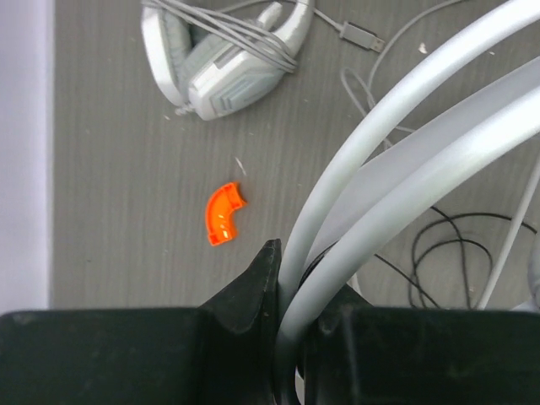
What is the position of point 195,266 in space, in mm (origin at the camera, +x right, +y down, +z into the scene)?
(-103, 89, 516)

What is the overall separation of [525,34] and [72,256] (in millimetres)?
676

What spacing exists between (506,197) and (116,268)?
1.766 ft

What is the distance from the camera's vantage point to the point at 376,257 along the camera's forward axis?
1.341ft

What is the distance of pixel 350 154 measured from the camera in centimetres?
8.8

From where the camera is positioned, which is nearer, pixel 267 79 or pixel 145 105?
pixel 267 79

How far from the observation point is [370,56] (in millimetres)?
375

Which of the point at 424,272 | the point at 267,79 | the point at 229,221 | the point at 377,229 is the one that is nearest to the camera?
the point at 377,229

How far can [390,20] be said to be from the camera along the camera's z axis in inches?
14.24

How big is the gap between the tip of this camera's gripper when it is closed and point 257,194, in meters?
0.310

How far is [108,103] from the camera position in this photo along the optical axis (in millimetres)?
528

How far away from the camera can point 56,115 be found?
1.881 feet

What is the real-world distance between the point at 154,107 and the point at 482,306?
465 millimetres

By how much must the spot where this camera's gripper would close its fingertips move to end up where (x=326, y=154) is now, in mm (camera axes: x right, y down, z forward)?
(57, -73, 264)

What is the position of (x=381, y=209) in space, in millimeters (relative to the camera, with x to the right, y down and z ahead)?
(22, 1, 69)

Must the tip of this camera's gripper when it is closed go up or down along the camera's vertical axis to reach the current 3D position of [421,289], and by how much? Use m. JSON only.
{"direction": "down", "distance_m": 0.078}

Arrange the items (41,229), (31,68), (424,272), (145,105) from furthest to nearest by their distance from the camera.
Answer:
1. (41,229)
2. (31,68)
3. (145,105)
4. (424,272)

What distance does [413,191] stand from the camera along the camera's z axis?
0.066m

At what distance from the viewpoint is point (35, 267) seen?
64.5cm

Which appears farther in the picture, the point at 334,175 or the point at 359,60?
the point at 359,60

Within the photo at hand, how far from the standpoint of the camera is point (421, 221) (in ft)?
1.255

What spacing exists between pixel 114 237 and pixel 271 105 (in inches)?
12.65

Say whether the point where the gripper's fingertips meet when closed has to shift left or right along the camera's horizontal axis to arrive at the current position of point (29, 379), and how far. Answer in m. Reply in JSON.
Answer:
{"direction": "left", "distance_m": 0.028}

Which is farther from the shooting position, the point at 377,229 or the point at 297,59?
the point at 297,59

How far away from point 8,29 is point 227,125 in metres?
0.345

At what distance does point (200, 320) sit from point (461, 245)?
1.297ft

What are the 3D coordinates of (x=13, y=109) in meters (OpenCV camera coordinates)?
(-0.372, -0.136, 0.555)
